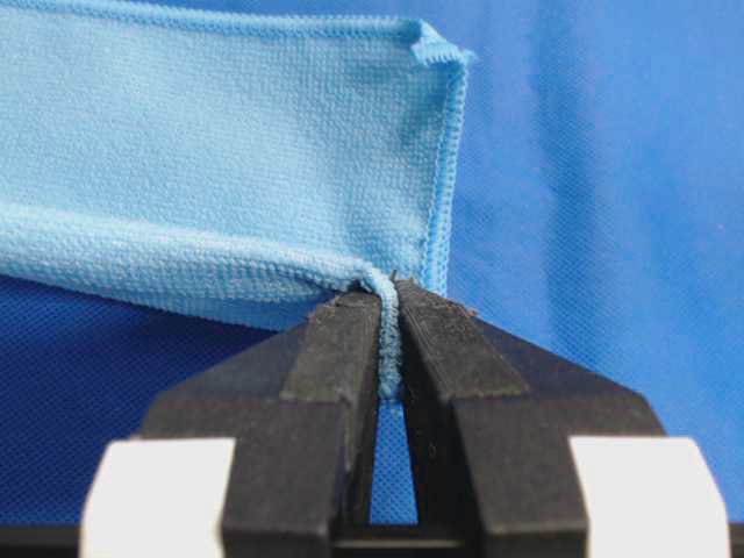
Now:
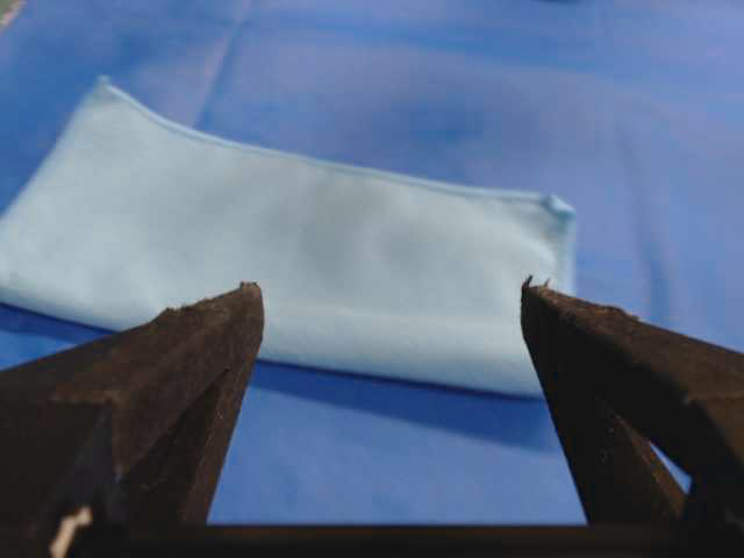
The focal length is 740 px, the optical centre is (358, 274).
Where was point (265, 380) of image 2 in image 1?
out of view
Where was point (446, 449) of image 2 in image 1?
out of view
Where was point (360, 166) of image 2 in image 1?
out of view
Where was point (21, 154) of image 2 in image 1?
out of view
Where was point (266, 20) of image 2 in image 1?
out of view
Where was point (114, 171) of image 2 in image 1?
out of view
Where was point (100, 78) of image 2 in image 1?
out of view
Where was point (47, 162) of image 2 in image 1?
out of view
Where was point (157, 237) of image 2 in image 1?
out of view
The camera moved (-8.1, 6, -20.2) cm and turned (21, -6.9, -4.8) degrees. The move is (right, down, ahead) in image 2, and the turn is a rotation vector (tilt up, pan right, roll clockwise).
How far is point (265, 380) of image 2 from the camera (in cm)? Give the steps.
Match in image 1: out of view, so can't triangulate
Estimated depth ≈ 35.7 cm
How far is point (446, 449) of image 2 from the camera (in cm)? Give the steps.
Match in image 1: out of view, so can't triangulate
Estimated depth ≈ 34.0 cm
